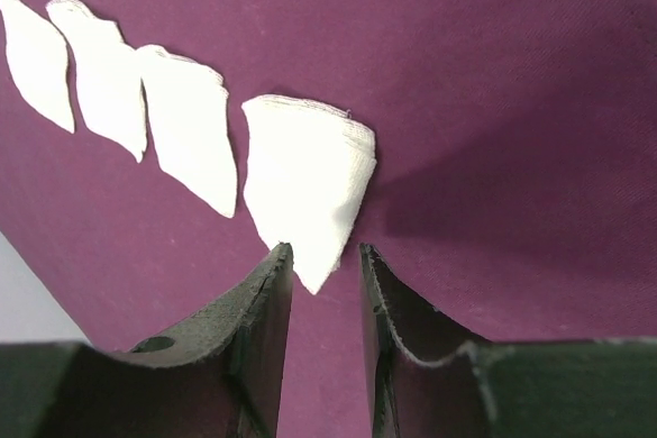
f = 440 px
Since the maroon cloth near (512, 44) won't move, the thin pale strip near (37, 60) must go to the right in the image to meet it.
Pushing the thin pale strip to the maroon cloth near (512, 44) moves it, in depth from the camera, closer
